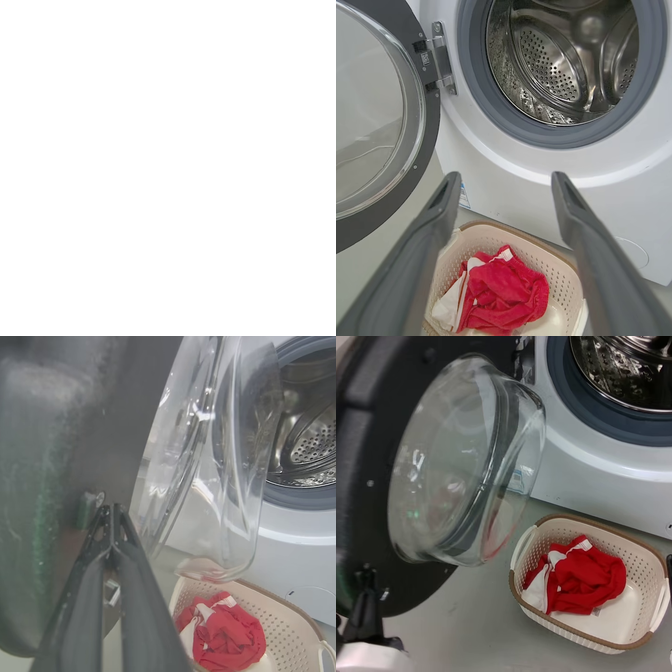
**Which object, point (334, 409) or point (335, 498), has more distance to the camera?**
point (334, 409)

**Which of the two, point (228, 622) or point (259, 560), is further from the camera?**
point (259, 560)

**How much distance lies between point (259, 560) and point (287, 650), point to point? (Unit: cm)**
around 20.2 cm

**How long would a straight line from point (335, 498) to point (199, 615) be? (Unit: cm)**
around 37.9 cm

**What is the depth value of point (315, 564)? (Unit: cm)**
around 61.6 cm

